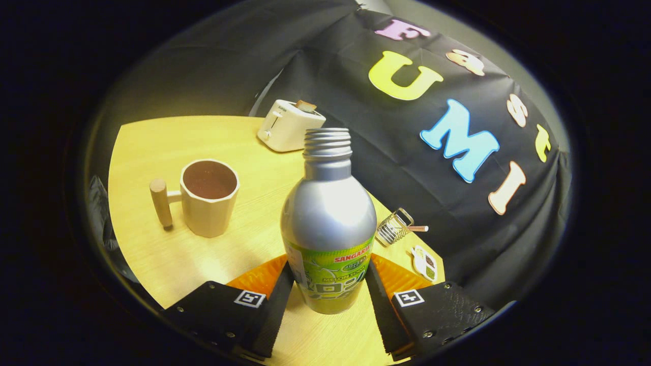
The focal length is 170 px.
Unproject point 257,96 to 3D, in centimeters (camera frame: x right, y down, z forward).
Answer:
(-47.3, -69.7, 85.2)

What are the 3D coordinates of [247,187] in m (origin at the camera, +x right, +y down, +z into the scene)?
(-0.174, -0.005, 0.327)

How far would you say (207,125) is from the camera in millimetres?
454

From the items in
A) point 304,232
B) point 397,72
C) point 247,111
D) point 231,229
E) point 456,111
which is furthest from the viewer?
point 247,111

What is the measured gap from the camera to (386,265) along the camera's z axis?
114 millimetres

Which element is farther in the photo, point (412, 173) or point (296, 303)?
point (412, 173)

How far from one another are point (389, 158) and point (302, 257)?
0.65 metres

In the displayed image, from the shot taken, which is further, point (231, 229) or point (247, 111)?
point (247, 111)

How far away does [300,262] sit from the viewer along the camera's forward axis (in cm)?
9.4

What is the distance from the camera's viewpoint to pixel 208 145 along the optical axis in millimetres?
369

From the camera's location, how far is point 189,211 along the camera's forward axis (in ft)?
0.50

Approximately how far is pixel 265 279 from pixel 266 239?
0.550 feet

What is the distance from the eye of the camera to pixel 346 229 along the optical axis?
8.3cm

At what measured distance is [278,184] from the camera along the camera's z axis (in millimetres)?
388

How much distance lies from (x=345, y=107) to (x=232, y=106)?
2.284 feet

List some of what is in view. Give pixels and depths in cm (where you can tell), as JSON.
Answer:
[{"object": "white toaster", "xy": [288, 125], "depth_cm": 43.8}, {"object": "wooden handle", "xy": [161, 203]}, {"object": "light wooden desk", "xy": [168, 260]}, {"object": "green label", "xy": [331, 267], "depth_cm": 8.9}]

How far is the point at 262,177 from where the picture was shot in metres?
0.38

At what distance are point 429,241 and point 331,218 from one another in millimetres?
765
